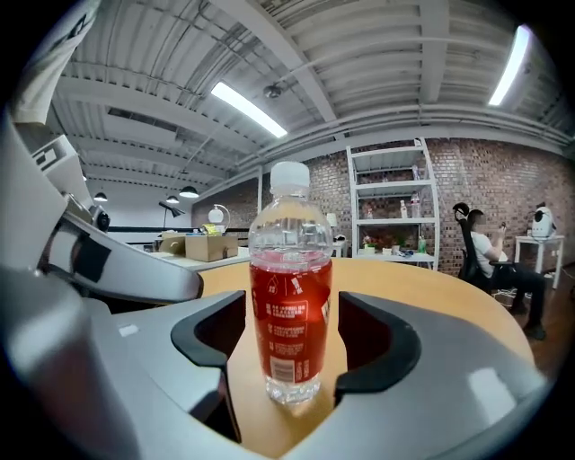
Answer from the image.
[request] I'd like to know which is nearer the camera: the bottle near <289, 296> or pixel <260, 112>.
[reply] bottle near <289, 296>
[request] I'd like to know which is nearer the camera: pixel <229, 188> or pixel <245, 287>.
[reply] pixel <245, 287>
[request] I'd like to know which is nearer the camera: pixel <393, 248> or pixel <315, 115>.
[reply] pixel <393, 248>
[request] I'd like to know which is nearer the camera: pixel <246, 278> or pixel <383, 124>.
[reply] pixel <246, 278>
[request] how far pixel <245, 287> from the bottle near <289, 296>
Report lengths in meters. No need to be exact.
[reply] 0.4
